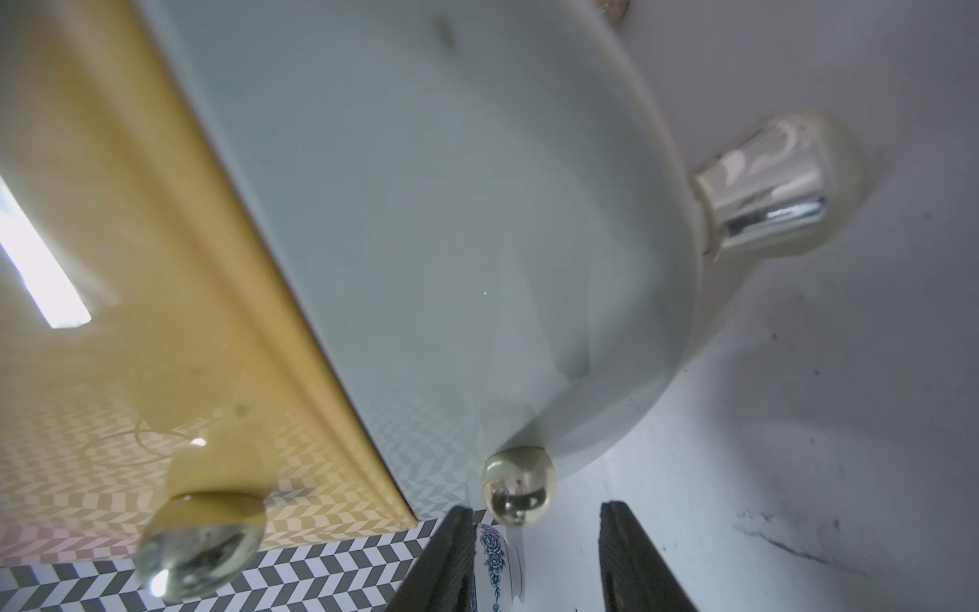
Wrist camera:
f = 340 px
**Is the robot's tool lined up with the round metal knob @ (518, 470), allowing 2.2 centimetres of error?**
Yes

